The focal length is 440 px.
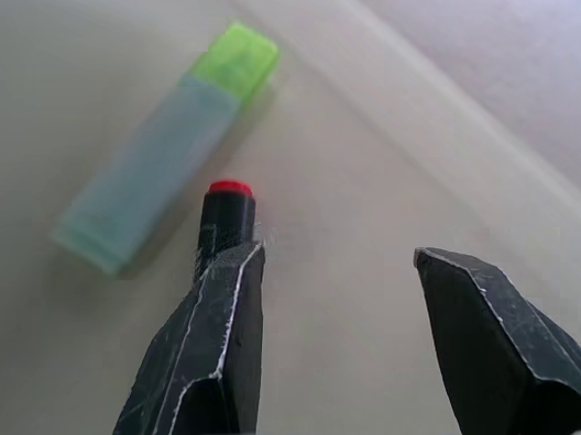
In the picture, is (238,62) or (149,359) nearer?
(149,359)

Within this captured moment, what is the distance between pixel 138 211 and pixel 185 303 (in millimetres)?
87

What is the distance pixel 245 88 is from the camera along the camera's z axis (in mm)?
170

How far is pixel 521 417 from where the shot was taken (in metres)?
0.060

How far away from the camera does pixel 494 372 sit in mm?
64

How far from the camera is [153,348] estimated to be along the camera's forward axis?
65mm

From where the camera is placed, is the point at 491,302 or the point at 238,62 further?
the point at 238,62

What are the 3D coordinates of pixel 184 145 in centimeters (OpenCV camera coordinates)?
(-3.8, -2.6, 15.9)

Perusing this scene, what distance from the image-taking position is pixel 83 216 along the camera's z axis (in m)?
0.144

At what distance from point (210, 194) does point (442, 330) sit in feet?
0.320

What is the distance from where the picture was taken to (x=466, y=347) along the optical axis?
7.3 cm

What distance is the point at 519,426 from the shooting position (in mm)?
61

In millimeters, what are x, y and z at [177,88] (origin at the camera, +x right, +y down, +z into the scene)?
(-43, -50, 167)

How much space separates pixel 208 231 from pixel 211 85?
0.058 meters

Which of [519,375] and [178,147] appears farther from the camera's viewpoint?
[178,147]

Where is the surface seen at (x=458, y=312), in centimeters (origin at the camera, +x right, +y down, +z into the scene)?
(3.0, 1.7, 7.7)

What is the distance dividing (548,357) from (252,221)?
4.37 inches

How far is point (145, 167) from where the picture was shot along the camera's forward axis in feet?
0.503

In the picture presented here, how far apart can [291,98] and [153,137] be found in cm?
6.2

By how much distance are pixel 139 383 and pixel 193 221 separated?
0.109 meters

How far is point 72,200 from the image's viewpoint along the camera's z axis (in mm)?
156
